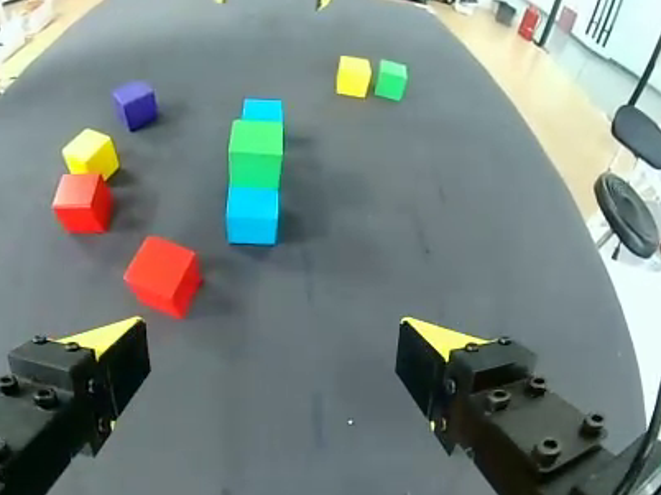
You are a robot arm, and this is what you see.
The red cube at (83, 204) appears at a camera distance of 19.1 cm.
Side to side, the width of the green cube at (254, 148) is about 2.9 cm.
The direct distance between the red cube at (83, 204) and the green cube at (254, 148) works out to 11.3 cm.
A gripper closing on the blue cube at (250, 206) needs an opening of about 3.0 cm.
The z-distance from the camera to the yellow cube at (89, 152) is 21.9 cm.
